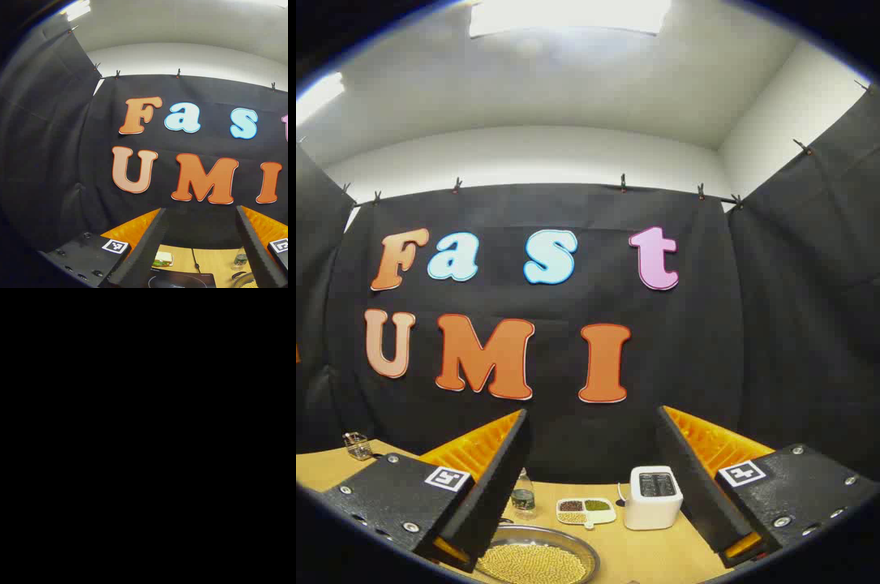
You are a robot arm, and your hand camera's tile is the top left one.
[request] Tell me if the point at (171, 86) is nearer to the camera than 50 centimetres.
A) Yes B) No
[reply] B) No
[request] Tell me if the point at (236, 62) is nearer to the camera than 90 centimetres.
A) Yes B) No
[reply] B) No
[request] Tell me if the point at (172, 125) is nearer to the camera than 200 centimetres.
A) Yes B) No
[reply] A) Yes
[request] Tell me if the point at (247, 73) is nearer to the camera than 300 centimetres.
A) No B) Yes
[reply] B) Yes
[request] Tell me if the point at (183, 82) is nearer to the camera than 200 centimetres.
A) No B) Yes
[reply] B) Yes
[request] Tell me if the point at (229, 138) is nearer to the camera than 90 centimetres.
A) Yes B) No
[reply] A) Yes
